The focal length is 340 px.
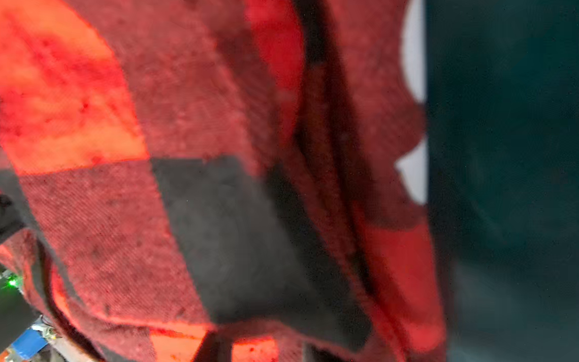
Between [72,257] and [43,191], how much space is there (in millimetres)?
21

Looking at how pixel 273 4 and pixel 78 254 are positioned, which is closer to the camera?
pixel 273 4

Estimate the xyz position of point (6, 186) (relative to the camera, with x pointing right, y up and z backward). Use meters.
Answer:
(-0.073, -0.001, -0.082)

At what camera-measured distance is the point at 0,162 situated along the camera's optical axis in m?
0.077

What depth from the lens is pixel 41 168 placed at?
0.074 meters

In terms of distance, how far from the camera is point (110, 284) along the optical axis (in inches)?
3.64

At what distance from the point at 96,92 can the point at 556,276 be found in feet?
0.280

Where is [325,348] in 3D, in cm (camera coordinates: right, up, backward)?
(0.7, -3.4, -8.1)

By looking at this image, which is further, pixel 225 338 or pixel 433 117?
pixel 225 338

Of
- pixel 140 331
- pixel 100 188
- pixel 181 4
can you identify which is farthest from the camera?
pixel 140 331

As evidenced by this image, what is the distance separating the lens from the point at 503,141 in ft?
0.177

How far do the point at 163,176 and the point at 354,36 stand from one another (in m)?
0.043

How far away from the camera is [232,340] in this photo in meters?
0.089

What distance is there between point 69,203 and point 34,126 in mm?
20

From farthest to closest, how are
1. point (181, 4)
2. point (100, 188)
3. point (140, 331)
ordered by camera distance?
point (140, 331) → point (100, 188) → point (181, 4)

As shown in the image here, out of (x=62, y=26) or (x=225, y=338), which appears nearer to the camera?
(x=62, y=26)

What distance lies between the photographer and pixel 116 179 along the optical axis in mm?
70

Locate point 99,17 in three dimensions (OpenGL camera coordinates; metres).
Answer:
(-0.030, 0.024, -0.048)

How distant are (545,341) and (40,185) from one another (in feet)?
0.368

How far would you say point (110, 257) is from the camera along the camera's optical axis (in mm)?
87

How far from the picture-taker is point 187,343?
111 millimetres

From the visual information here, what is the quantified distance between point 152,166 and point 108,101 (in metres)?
0.014

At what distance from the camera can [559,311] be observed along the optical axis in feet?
0.226
